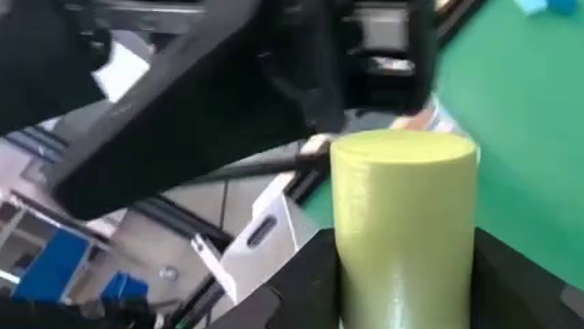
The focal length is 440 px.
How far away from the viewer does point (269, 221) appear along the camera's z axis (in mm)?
606

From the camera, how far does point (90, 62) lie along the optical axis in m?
0.187

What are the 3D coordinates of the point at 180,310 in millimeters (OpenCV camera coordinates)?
(-195, 261, 813)

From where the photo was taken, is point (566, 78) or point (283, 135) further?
point (566, 78)

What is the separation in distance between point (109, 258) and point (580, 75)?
159.38 inches

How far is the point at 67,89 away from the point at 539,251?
1.036 ft

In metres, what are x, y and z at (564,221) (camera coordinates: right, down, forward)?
(0.205, 0.043, 0.306)

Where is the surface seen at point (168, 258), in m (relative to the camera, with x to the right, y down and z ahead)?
(-0.954, 0.743, 3.605)

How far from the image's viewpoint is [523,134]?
39.2 centimetres

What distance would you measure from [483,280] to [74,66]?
16.8 cm

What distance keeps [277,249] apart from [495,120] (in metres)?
0.337

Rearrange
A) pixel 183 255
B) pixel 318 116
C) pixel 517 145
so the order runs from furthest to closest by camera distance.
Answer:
pixel 183 255 → pixel 517 145 → pixel 318 116

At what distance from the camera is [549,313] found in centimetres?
6.0

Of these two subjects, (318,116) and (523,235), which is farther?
(523,235)

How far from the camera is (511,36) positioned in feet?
1.638

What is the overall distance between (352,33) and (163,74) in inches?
1.93

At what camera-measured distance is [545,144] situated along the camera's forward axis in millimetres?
363

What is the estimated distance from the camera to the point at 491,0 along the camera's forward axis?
58.5cm

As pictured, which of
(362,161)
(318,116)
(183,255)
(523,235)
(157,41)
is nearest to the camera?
(362,161)

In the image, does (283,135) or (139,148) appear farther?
(283,135)

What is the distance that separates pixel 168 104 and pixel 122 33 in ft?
0.265

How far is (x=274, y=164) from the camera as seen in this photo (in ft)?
2.232

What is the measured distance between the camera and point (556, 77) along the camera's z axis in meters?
0.398
